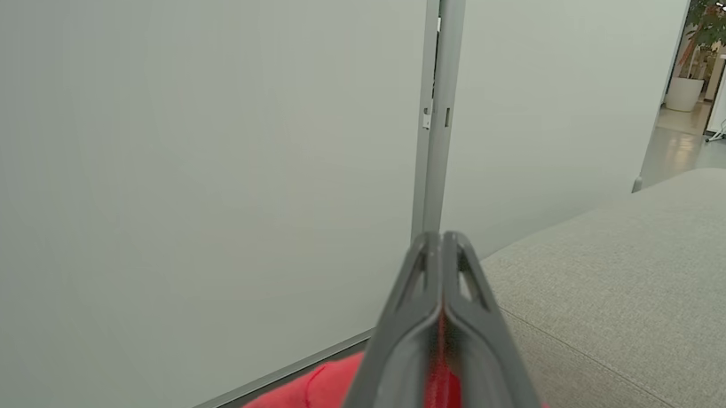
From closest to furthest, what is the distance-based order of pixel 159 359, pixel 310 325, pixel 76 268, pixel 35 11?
pixel 35 11
pixel 76 268
pixel 159 359
pixel 310 325

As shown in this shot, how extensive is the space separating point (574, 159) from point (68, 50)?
106.4 cm

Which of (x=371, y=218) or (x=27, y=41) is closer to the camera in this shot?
(x=27, y=41)

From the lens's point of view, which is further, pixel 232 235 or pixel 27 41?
pixel 232 235

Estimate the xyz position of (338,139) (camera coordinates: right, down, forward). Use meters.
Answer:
(-0.033, -0.099, 0.677)

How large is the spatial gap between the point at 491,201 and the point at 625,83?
1.918 ft

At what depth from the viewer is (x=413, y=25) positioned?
68.9cm

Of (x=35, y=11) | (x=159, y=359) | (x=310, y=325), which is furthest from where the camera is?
(x=310, y=325)

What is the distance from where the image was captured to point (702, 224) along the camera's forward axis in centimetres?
62.5

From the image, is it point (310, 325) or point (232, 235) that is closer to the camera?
point (232, 235)

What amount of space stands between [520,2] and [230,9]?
546 mm

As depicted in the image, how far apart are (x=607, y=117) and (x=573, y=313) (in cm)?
89.0

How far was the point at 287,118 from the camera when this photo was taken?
619 millimetres

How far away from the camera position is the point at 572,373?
0.412 m

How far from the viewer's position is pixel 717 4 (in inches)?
134.06

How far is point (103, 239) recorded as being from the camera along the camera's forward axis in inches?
21.22

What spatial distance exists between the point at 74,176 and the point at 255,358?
1.229ft

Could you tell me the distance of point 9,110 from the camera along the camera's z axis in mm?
453

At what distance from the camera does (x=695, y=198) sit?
0.754m

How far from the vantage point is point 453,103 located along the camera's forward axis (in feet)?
2.584

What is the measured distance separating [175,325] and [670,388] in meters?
0.600

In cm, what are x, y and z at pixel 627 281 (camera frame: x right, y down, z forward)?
(32.1, 9.4, 48.4)

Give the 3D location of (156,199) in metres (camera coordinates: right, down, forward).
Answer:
(-0.243, -0.006, 0.558)
